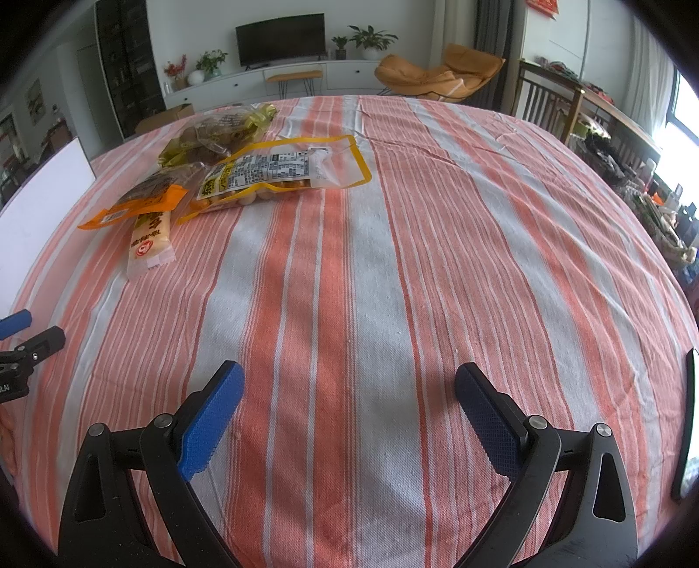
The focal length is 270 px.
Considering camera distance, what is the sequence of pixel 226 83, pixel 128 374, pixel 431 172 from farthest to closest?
pixel 226 83, pixel 431 172, pixel 128 374

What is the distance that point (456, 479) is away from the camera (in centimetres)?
8.8

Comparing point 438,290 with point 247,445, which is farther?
point 438,290

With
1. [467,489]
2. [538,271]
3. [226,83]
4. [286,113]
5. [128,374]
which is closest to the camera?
[467,489]

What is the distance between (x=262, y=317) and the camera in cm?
13.7

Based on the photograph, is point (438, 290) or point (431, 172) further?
point (431, 172)

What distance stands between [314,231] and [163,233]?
11.6 cm

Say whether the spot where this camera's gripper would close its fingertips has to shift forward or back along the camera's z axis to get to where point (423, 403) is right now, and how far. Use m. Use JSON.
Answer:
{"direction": "back", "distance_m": 0.019}

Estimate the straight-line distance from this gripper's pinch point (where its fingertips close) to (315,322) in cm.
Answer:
2.7

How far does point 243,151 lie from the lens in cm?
21.7

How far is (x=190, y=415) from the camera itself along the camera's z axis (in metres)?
0.068

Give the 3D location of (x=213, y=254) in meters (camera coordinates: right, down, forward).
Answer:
(-0.089, -0.024, 0.166)

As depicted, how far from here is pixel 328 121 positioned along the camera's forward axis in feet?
1.024

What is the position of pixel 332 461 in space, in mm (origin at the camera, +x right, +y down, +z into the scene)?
(-5, 70, 96)

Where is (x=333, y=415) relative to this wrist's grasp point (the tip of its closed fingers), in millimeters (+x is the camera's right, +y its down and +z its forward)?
(-7, 17, -21)

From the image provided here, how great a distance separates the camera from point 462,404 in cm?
10.2

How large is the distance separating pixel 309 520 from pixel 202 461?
0.173 ft

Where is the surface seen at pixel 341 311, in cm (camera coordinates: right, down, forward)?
(-0.2, 1.1, 13.9)

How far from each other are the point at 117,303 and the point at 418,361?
0.655ft

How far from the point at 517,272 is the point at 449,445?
0.390ft

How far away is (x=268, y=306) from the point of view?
142 mm

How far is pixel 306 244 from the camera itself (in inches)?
6.64

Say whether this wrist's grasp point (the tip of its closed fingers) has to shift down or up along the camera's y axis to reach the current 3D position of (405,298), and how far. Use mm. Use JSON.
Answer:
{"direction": "up", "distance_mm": 32}

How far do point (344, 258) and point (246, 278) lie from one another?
5.9 centimetres

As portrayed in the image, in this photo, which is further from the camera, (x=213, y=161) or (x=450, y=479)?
(x=213, y=161)

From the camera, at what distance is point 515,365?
0.384 feet

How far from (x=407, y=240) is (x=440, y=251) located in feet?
0.073
